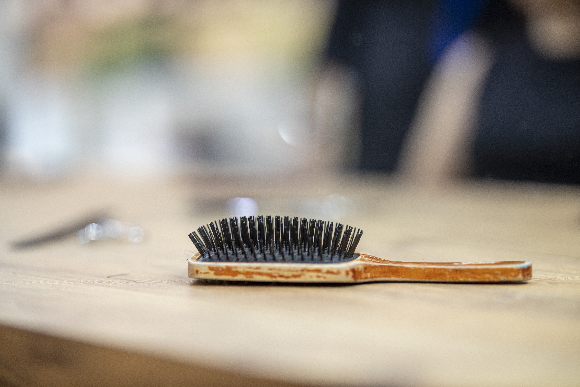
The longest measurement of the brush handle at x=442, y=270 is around 11.4 centimetres.
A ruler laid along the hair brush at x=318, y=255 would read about 22.3 centimetres.
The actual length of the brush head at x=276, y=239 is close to 11.3 centimetres.
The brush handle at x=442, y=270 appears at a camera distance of 36.1 centimetres.
